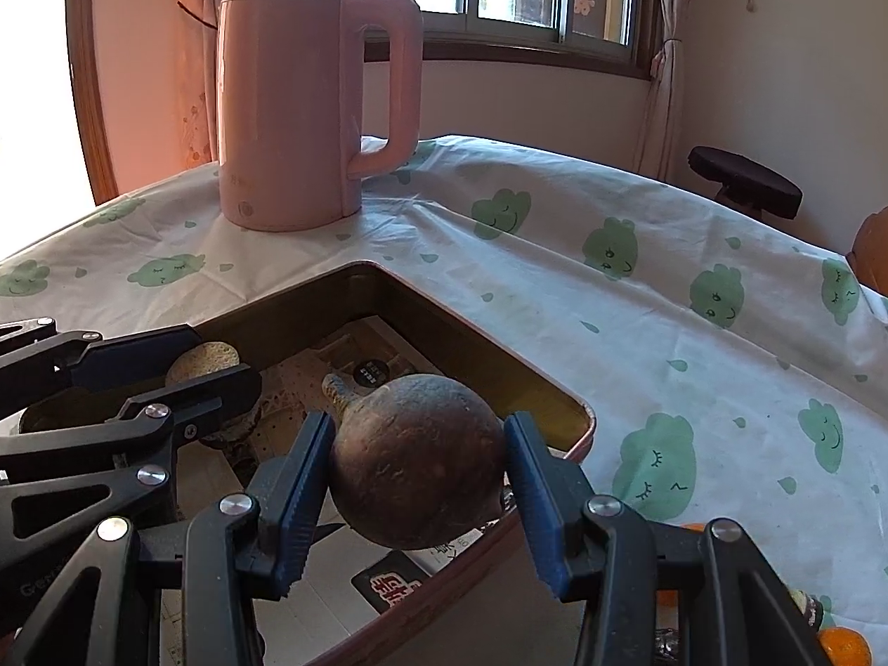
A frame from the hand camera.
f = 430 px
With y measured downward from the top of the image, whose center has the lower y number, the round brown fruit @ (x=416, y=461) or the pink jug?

The pink jug.

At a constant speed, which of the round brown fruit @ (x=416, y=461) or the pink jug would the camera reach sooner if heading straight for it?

The round brown fruit.

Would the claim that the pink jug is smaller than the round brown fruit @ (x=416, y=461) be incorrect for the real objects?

Yes.

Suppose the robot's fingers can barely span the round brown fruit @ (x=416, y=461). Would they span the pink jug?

No.

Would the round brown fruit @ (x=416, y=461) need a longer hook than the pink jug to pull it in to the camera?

No.

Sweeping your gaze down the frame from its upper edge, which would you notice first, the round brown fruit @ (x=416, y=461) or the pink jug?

The pink jug.

